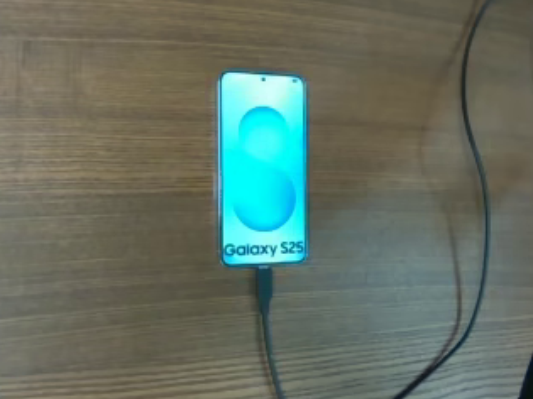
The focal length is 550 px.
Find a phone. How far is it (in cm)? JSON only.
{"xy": [261, 97], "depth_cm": 41.9}
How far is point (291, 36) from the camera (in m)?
0.440
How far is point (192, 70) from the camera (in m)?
0.409
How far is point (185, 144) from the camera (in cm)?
40.5
